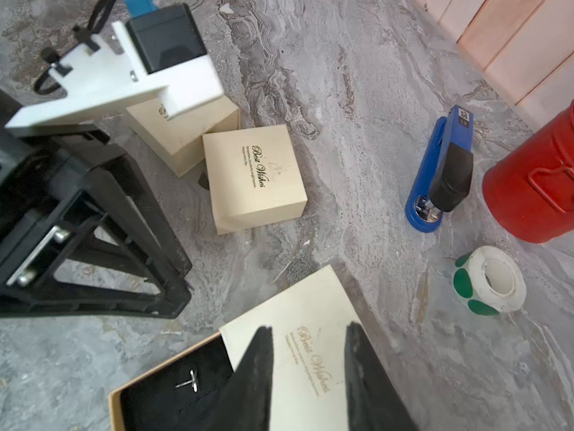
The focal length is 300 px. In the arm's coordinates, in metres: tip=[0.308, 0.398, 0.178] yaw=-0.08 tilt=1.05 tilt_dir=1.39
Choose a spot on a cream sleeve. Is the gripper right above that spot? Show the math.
Cream sleeve: at (308, 353)
Where the gripper would land: (279, 363)
Gap right in the image ≈ 0.020 m
Gap up in the image ≈ 0.006 m
Image right, in the arm's axes = (cos(yaw), sin(yaw)) = (cos(-0.08), sin(-0.08)) = (0.997, -0.080)
Image up, in the arm's axes = (-sin(yaw), cos(yaw)) = (0.080, 0.997)
Move = gap right × image right + gap up × image up = 0.020 × (0.997, -0.080) + 0.006 × (0.080, 0.997) = (0.020, 0.004) m
Target = tip + move = (0.308, 0.398) + (0.020, 0.004) = (0.328, 0.402) m
Distance to move = √(0.020² + 0.004²) = 0.02040 m
Lined up (within 0.02 m)? 0.02040 ≥ 0.02, so no
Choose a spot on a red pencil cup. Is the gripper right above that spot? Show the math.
Red pencil cup: at (561, 180)
Where the gripper would land: (279, 363)
Gap right in the image ≈ 0.232 m
Gap up in the image ≈ 0.130 m
Image right, in the arm's axes = (cos(yaw), sin(yaw)) = (cos(-0.08), sin(-0.08)) = (0.997, -0.080)
Image up, in the arm's axes = (-sin(yaw), cos(yaw)) = (0.080, 0.997)
Move = gap right × image right + gap up × image up = 0.232 × (0.997, -0.080) + 0.130 × (0.080, 0.997) = (0.242, 0.111) m
Target = tip + move = (0.308, 0.398) + (0.242, 0.111) = (0.550, 0.509) m
Distance to move = √(0.242² + 0.111²) = 0.266 m
Lined up (within 0.02 m)? 0.266 ≥ 0.02, so no
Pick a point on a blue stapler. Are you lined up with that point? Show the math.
Blue stapler: at (442, 176)
Where the gripper would land: (279, 363)
Gap right in the image ≈ 0.136 m
Gap up in the image ≈ 0.138 m
Image right, in the arm's axes = (cos(yaw), sin(yaw)) = (cos(-0.08), sin(-0.08)) = (0.997, -0.080)
Image up, in the arm's axes = (-sin(yaw), cos(yaw)) = (0.080, 0.997)
Move = gap right × image right + gap up × image up = 0.136 × (0.997, -0.080) + 0.138 × (0.080, 0.997) = (0.147, 0.127) m
Target = tip + move = (0.308, 0.398) + (0.147, 0.127) = (0.455, 0.525) m
Distance to move = √(0.147² + 0.127²) = 0.194 m
Lined up (within 0.02 m)? 0.194 ≥ 0.02, so no
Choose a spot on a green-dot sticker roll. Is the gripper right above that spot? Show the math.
Green-dot sticker roll: at (490, 278)
Where the gripper would land: (279, 363)
Gap right in the image ≈ 0.186 m
Gap up in the image ≈ 0.065 m
Image right, in the arm's axes = (cos(yaw), sin(yaw)) = (cos(-0.08), sin(-0.08)) = (0.997, -0.080)
Image up, in the arm's axes = (-sin(yaw), cos(yaw)) = (0.080, 0.997)
Move = gap right × image right + gap up × image up = 0.186 × (0.997, -0.080) + 0.065 × (0.080, 0.997) = (0.191, 0.050) m
Target = tip + move = (0.308, 0.398) + (0.191, 0.050) = (0.499, 0.448) m
Distance to move = √(0.191² + 0.050²) = 0.197 m
Lined up (within 0.02 m)? 0.197 ≥ 0.02, so no
